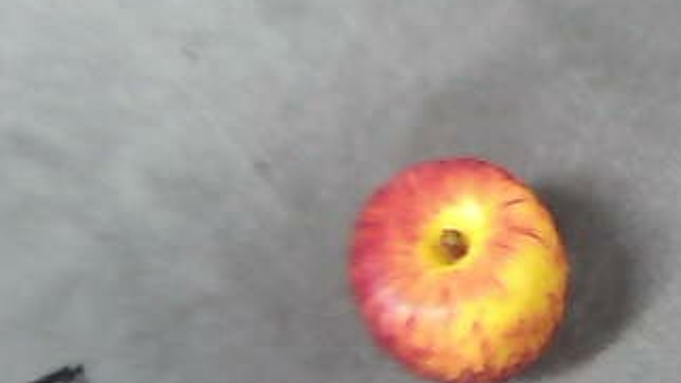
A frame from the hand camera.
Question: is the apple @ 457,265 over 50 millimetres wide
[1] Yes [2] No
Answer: 1

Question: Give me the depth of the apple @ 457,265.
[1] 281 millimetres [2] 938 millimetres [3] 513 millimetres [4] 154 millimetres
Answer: 1

